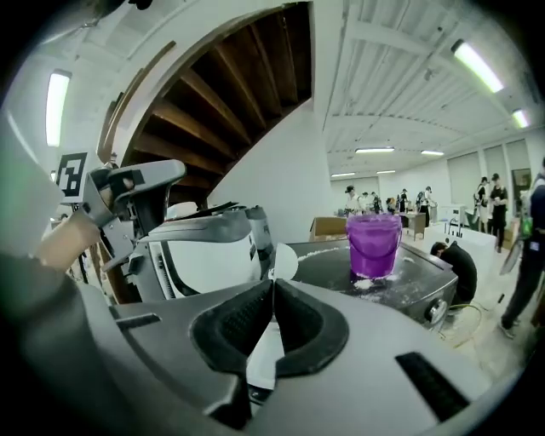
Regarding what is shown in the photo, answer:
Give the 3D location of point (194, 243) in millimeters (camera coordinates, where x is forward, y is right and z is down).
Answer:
(426, -298, 100)

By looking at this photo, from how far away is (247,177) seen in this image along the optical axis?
1701 mm

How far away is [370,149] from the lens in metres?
2.65

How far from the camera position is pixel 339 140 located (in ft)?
9.12

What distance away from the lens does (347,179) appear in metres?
4.24

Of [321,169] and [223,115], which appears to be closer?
[223,115]

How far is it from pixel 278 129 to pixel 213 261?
5.703ft

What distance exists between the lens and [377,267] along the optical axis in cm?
28.8

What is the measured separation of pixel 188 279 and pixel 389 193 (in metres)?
6.10

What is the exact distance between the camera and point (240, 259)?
0.55m

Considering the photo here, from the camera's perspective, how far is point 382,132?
217.5cm

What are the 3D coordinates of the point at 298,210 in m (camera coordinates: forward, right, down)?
(1.743, 0.322, -0.086)

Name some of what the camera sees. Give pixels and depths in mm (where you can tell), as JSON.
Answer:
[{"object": "white scoop", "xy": [285, 262]}, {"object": "purple bucket", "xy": [374, 243], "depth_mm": 285}]

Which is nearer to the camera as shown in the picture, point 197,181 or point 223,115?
point 223,115

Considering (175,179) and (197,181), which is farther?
(197,181)

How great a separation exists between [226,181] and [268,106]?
111.7 centimetres

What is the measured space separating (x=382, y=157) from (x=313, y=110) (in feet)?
11.65

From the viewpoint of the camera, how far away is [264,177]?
5.519ft
